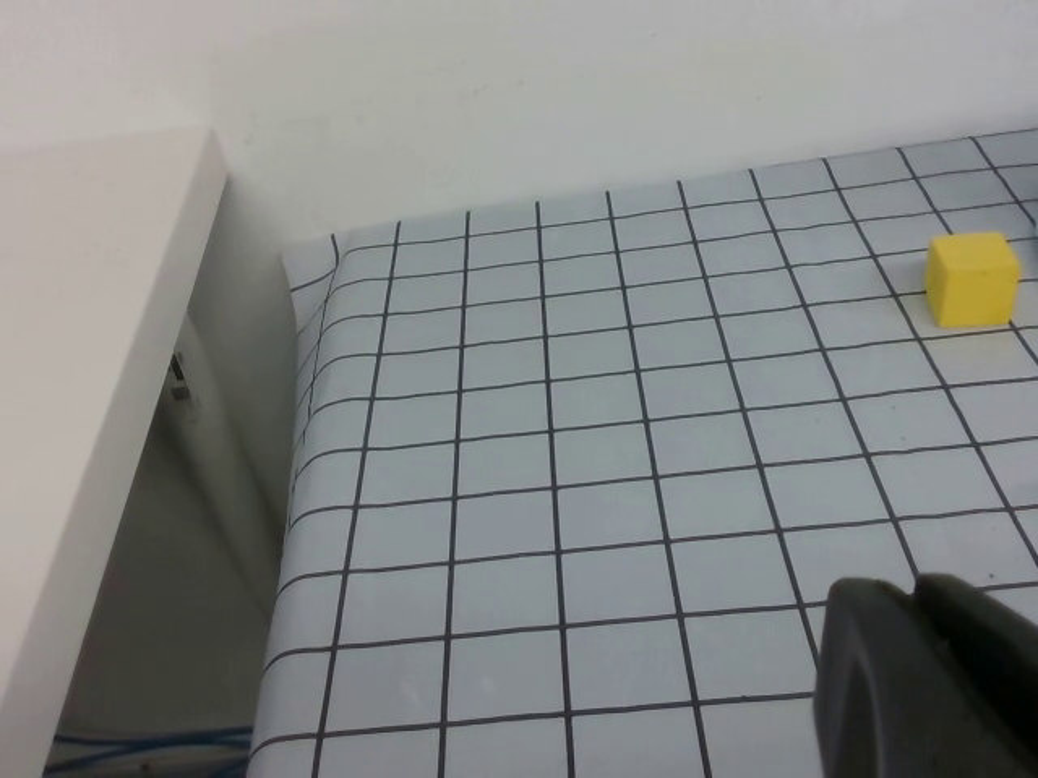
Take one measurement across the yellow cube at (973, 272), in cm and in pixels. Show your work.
Actual size ~ 4.9 cm
Opposite edges: (973, 234), (973, 324)
Size in pixels = 324 - 234 = 90 px
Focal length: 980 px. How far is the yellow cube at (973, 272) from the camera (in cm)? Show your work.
Depth = focal length * actual size / size in pixels = 980 * 4.9 / 90 = 53.4 cm
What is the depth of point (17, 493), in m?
0.403
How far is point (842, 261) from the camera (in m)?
0.599
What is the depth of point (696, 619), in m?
0.414
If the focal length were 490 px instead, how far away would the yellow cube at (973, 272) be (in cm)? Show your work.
Depth = focal length * actual size / size in pixels = 490 * 4.9 / 90 = 26.7 cm
